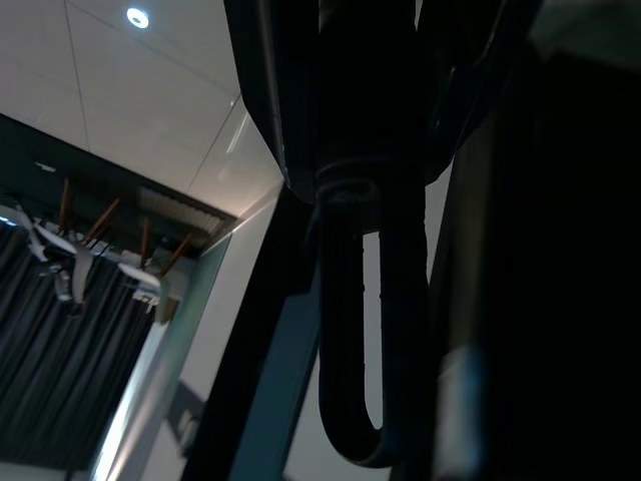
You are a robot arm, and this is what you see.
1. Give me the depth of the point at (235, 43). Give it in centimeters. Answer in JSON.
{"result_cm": 6.3}
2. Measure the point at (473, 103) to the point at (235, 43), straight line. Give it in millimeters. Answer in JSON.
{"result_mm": 42}
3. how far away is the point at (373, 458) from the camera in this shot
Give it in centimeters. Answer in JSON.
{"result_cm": 6.8}
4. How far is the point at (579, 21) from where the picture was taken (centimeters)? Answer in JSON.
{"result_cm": 78.4}
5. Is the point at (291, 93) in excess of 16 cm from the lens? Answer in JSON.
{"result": false}
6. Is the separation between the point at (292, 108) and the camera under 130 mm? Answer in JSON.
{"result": true}
